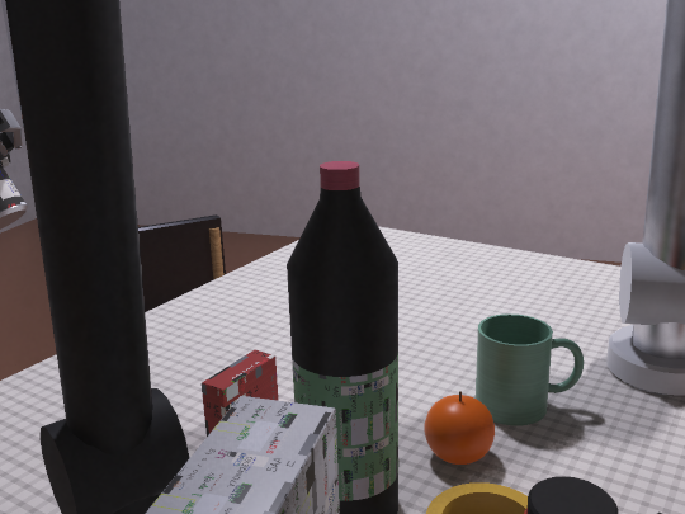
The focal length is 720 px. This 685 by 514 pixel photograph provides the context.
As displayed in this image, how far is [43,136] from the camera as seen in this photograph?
1.340ft

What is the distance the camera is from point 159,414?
53.3 centimetres

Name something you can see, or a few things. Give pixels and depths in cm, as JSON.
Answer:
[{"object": "mug", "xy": [519, 367], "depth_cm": 73.2}, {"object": "bottle", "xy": [349, 344], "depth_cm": 54.3}]

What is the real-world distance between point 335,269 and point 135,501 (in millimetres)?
224

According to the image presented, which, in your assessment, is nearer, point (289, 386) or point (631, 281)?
point (631, 281)

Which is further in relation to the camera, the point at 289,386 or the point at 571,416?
the point at 289,386

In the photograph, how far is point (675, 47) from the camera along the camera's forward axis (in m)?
0.734

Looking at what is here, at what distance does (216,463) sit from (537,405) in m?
0.468

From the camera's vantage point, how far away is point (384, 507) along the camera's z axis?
23.96 inches

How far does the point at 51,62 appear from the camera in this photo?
39.0 cm

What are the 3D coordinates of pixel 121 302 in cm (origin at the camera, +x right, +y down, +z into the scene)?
(-14.3, 2.9, 46.4)

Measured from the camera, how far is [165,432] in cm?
52.8

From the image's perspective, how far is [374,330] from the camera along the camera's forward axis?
547 millimetres

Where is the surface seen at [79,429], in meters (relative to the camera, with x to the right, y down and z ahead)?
(-0.182, 0.119, 0.499)

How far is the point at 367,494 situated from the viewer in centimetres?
59.3

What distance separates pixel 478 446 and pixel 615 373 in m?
0.261

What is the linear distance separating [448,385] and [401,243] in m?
0.518
